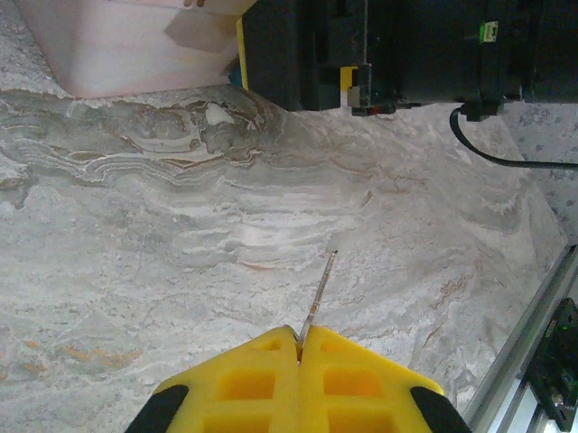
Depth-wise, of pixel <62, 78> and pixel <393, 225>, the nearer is pixel <62, 78>.
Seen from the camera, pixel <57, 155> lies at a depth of 0.181 m.
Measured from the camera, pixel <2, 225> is 0.158 m away.
